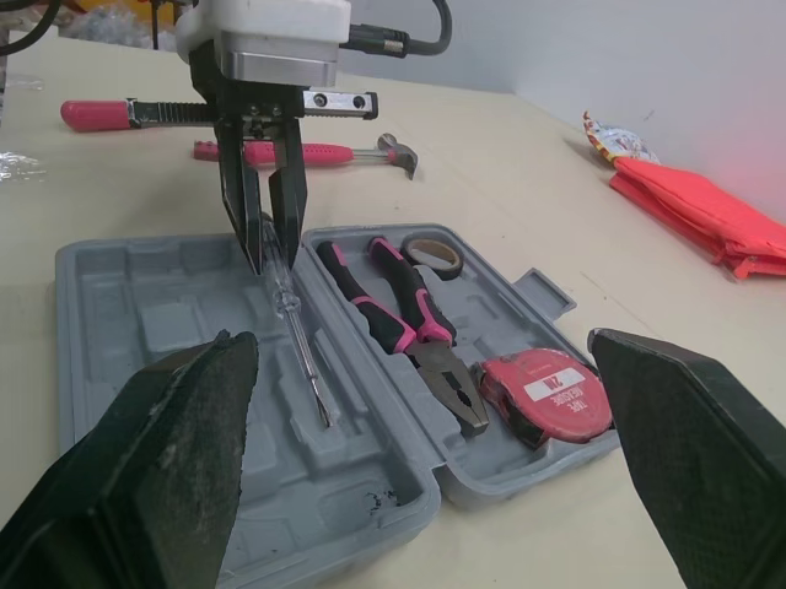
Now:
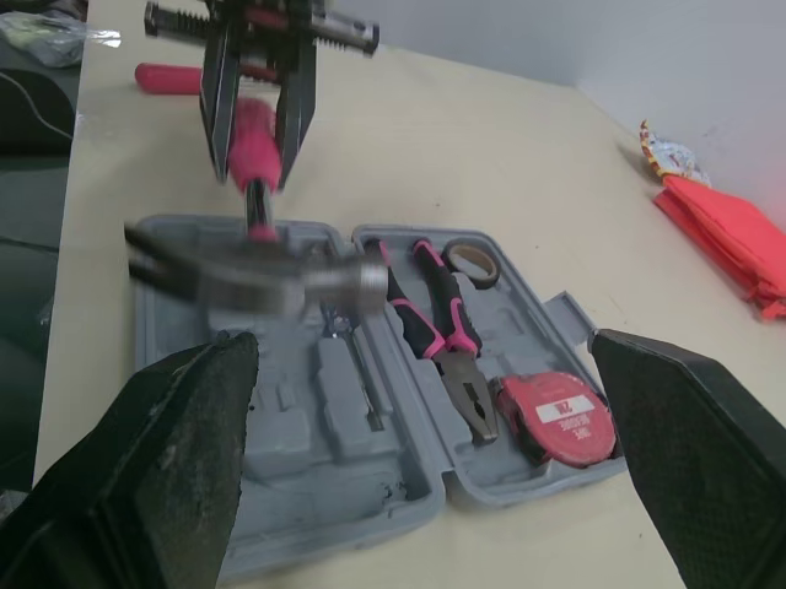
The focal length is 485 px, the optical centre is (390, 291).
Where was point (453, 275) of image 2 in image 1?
[415, 268]
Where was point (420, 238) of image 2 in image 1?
[375, 236]
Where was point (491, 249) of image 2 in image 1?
[451, 239]
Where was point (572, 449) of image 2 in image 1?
[570, 424]
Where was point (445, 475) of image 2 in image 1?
[436, 471]
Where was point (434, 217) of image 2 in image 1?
[390, 220]
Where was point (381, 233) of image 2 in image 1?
[333, 236]
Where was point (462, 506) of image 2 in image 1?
[460, 504]
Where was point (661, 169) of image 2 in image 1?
[610, 154]
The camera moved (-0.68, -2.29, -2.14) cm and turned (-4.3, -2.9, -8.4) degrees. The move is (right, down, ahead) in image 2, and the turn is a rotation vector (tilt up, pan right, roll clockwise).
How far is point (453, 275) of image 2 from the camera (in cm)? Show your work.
Match in image 1: (415, 268)
Lens distortion: small
Corrected for the turn = (415, 268) rotated by (4.3, 2.9, 8.4) degrees = (446, 237)
Parallax in y = 237 - 275 = -38 px
Pixels from centre = 237 - 291 = -54 px
Depth = (focal length · move down - pixels from centre · move ahead) / parallax = (485 · (-2.29) - (-54) · (-2.14)) / (-38) = (-1110.65 - 115.56) / (-38) = -1226.21 / (-38) = 32.3 cm
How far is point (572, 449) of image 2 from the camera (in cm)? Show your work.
Match in image 1: (570, 424)
Lens distortion: small
Corrected for the turn = (570, 424) rotated by (4.3, 2.9, 8.4) degrees = (576, 414)
Parallax in y = 414 - 449 = -35 px
Pixels from centre = 414 - 291 = 123 px
Depth = (focal length · move down - pixels from centre · move ahead) / parallax = (485 · (-2.29) - 123 · (-2.14)) / (-35) = (-1110.65 - (-263.22)) / (-35) = -847.43 / (-35) = 24.2 cm
